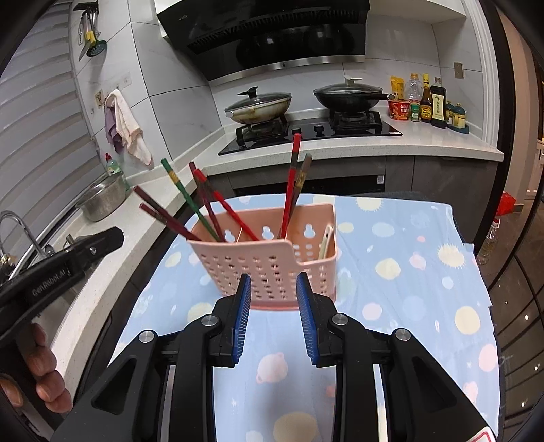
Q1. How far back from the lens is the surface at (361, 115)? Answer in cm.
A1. About 80 cm

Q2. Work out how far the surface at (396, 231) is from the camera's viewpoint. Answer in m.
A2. About 0.38 m

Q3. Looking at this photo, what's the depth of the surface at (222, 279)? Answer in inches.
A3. About 12 in

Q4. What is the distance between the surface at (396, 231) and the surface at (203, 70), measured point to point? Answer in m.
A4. About 1.21 m

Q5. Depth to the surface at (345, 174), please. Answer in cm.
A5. About 71 cm

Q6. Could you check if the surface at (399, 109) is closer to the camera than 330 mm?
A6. No

